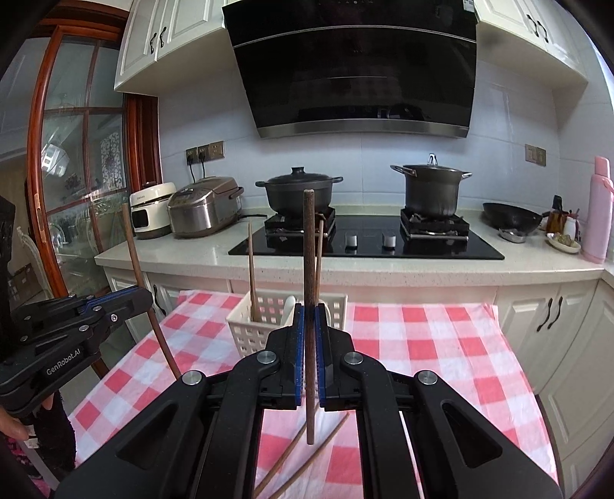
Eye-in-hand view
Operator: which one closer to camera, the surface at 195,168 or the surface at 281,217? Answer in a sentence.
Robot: Comparing the surface at 195,168 and the surface at 281,217, the smaller distance from the camera belongs to the surface at 281,217.
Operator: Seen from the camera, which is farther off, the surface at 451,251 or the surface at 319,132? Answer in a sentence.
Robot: From the camera's viewpoint, the farther of the surface at 451,251 and the surface at 319,132 is the surface at 319,132.
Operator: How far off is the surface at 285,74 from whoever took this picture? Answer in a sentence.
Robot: The camera is separated from the surface at 285,74 by 69.3 cm.
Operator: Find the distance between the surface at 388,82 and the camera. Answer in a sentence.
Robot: The distance between the lens and the surface at 388,82 is 66.1 cm.
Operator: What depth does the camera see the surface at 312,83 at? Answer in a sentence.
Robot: The distance from the camera to the surface at 312,83 comes out to 71.5 cm.
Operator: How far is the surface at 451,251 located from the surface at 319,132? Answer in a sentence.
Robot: As the crow flies, the surface at 451,251 to the surface at 319,132 is 68.8 cm.
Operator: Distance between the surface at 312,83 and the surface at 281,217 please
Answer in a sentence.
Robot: A straight line from the surface at 312,83 to the surface at 281,217 would be 52.6 cm long.
